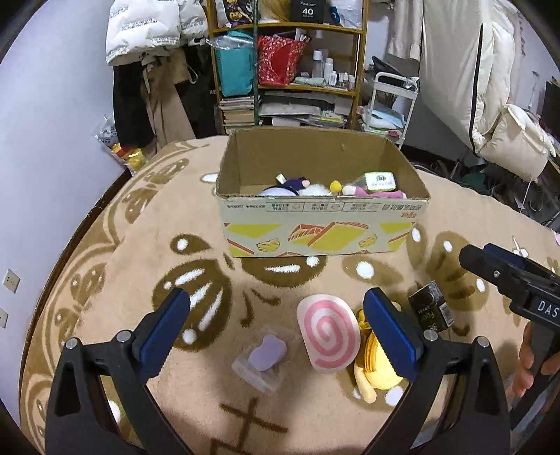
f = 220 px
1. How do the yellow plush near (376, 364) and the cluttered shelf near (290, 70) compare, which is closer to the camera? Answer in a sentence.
In the comparison between the yellow plush near (376, 364) and the cluttered shelf near (290, 70), the closer to the camera is the yellow plush.
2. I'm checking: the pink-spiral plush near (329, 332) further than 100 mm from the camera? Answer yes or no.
yes
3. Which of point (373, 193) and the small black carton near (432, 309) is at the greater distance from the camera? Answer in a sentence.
Between point (373, 193) and the small black carton near (432, 309), the object deeper in the scene is point (373, 193).
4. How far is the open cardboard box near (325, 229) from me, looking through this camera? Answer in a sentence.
The depth of the open cardboard box near (325, 229) is 236 mm.
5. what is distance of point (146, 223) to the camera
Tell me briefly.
The camera sees point (146, 223) at a depth of 312 mm.
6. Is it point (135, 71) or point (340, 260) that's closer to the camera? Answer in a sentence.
For point (135, 71) versus point (340, 260), closer to the camera is point (340, 260).
